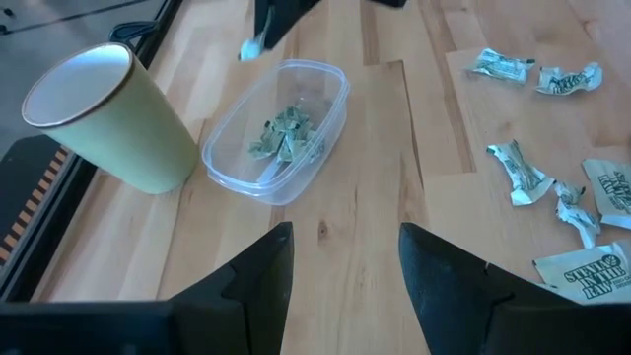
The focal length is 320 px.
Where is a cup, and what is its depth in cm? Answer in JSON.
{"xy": [97, 106], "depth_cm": 22.8}
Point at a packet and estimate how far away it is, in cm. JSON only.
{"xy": [607, 173], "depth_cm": 22.8}
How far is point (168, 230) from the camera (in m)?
0.299
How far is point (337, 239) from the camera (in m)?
0.254
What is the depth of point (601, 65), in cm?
28.4
